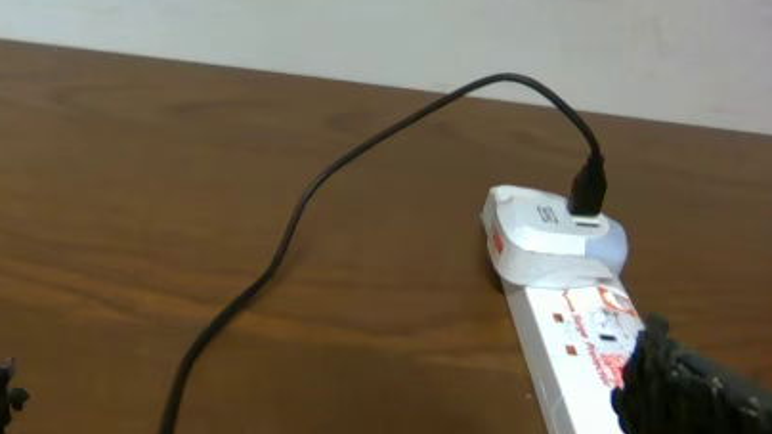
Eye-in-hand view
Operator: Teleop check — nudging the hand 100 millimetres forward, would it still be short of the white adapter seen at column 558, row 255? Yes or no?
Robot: Yes.
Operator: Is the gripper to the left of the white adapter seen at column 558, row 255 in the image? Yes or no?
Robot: Yes.
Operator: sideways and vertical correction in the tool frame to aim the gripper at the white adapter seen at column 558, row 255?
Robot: Right 136 millimetres and down 100 millimetres.
